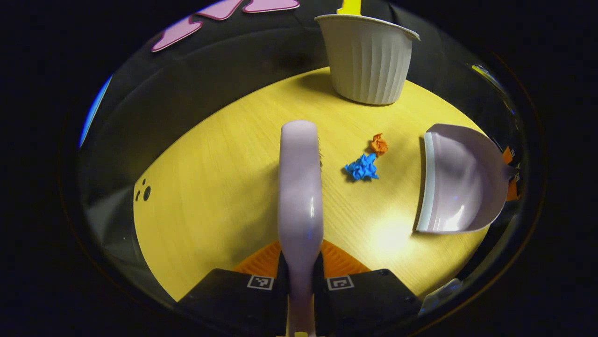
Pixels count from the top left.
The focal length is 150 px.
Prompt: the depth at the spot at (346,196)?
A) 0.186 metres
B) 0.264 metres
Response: A

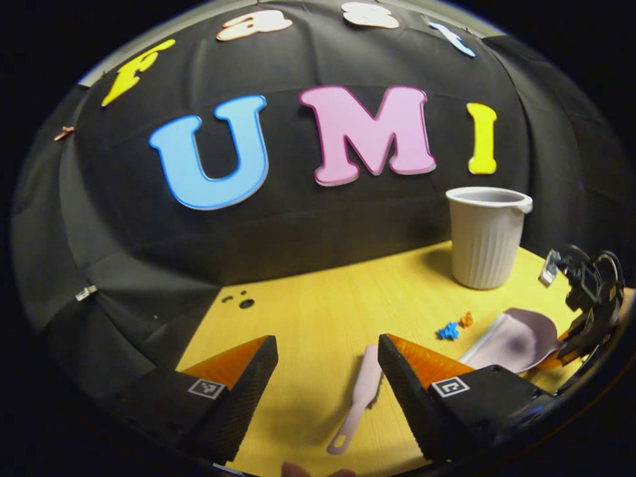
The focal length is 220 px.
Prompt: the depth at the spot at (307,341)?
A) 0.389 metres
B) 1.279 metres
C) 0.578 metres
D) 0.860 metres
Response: A

